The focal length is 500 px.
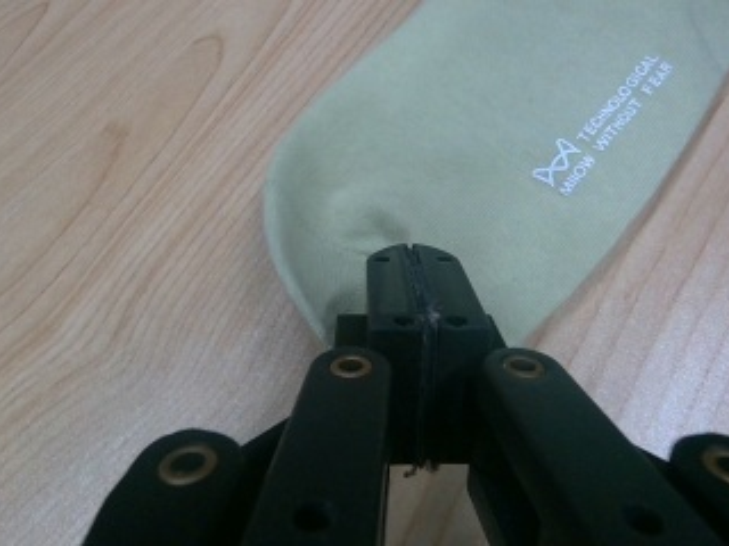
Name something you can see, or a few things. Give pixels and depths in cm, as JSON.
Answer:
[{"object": "sock", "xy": [518, 103], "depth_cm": 11.7}]

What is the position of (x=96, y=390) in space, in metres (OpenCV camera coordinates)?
(-0.061, 0.027, 0.112)

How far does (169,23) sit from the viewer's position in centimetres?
16.0

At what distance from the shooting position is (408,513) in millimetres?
97

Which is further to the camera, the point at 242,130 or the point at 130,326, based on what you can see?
the point at 242,130

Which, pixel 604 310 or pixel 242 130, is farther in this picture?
pixel 242 130

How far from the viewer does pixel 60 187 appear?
0.448 ft

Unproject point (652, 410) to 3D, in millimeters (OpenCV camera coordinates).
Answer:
(59, 28, 101)

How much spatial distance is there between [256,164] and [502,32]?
0.240ft

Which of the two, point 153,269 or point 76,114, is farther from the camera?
point 76,114

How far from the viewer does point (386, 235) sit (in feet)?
0.344

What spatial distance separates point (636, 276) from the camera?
0.372 ft

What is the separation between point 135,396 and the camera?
11.1 cm

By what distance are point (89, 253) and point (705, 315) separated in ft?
0.485

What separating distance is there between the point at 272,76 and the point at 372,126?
0.048 meters

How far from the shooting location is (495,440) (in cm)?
7.0

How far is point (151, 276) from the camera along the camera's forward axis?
123 mm

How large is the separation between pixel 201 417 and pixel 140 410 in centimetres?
1.4
